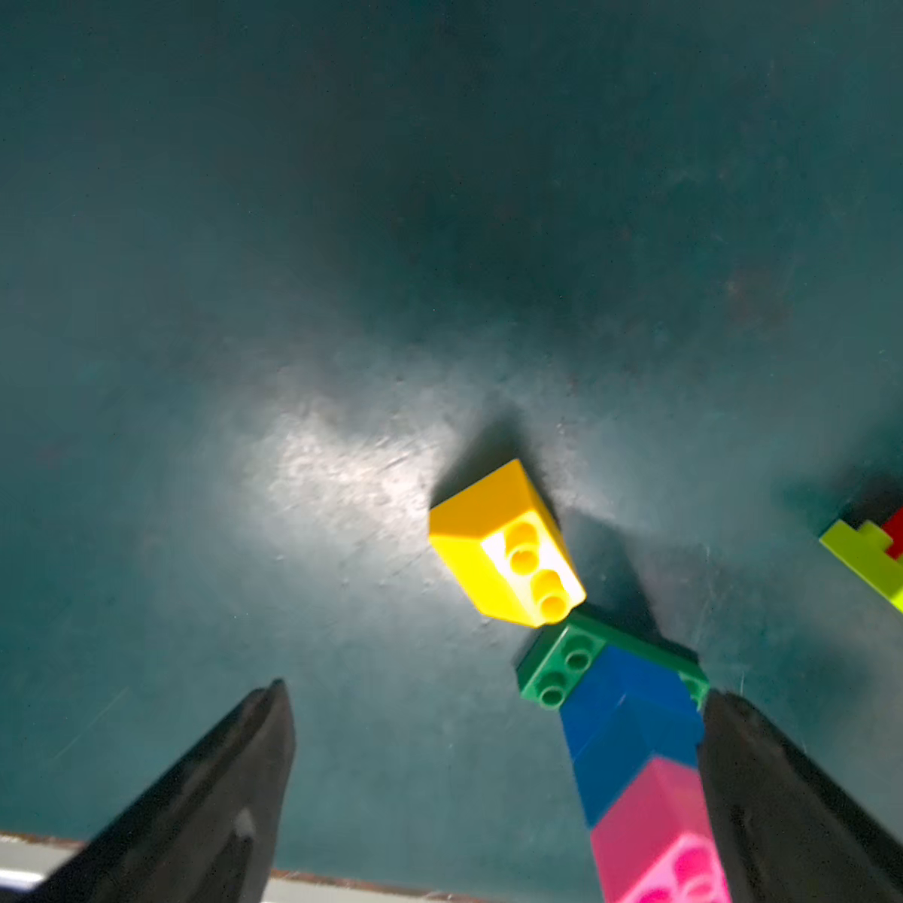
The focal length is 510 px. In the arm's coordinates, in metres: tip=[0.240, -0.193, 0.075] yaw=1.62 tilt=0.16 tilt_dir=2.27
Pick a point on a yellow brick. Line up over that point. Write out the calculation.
Yellow brick: at (498, 543)
Going straight down, the gripper lands at: (479, 581)
Gap right in the picture ≈ 0.005 m
Gap up in the picture ≈ 0.013 m
Picture right, in the arm's axes = (cos(yaw), sin(yaw)) = (cos(1.62), sin(1.62)) = (-0.049, 0.999)
Picture up, in the arm's axes = (-sin(yaw), cos(yaw)) = (-0.999, -0.049)
Move = gap right × picture right + gap up × picture up = 0.005 × (-0.049, 0.999) + 0.013 × (-0.999, -0.049) = (-0.013, 0.004) m
New position = tip + move = (0.240, -0.193) + (-0.013, 0.004) = (0.227, -0.189) m
Length of the move = √((-0.013)² + 0.004²) = 0.014 m
Already lined up (within 0.02 m)? 0.014 < 0.02, so yes
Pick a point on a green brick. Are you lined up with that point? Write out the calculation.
Green brick: at (568, 644)
Going straight down, the gripper lands at: (479, 581)
Gap right in the picture ≈ 0.029 m
Gap up in the picture ≈ -0.035 m
Picture right, in the arm's axes = (cos(yaw), sin(yaw)) = (cos(1.62), sin(1.62)) = (-0.049, 0.999)
Picture up, in the arm's axes = (-sin(yaw), cos(yaw)) = (-0.999, -0.049)
Move = gap right × picture right + gap up × picture up = 0.029 × (-0.049, 0.999) + (-0.035) × (-0.999, -0.049) = (0.034, 0.031) m
New position = tip + move = (0.240, -0.193) + (0.034, 0.031) = (0.274, -0.162) m
Length of the move = √(0.034² + 0.031²) = 0.046 m
Lined up (within 0.02 m)? 0.046 ≥ 0.02, so no
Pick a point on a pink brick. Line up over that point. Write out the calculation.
Pink brick: at (653, 844)
Going straight down, the gripper lands at: (479, 581)
Gap right in the picture ≈ 0.038 m
Gap up in the picture ≈ -0.047 m
Picture right, in the arm's axes = (cos(yaw), sin(yaw)) = (cos(1.62), sin(1.62)) = (-0.049, 0.999)
Picture up, in the arm's axes = (-sin(yaw), cos(yaw)) = (-0.999, -0.049)
Move = gap right × picture right + gap up × picture up = 0.038 × (-0.049, 0.999) + (-0.047) × (-0.999, -0.049) = (0.045, 0.040) m
New position = tip + move = (0.240, -0.193) + (0.045, 0.040) = (0.285, -0.153) m
Length of the move = √(0.045² + 0.040²) = 0.060 m
Already lined up (within 0.02 m)? 0.060 ≥ 0.02, so no
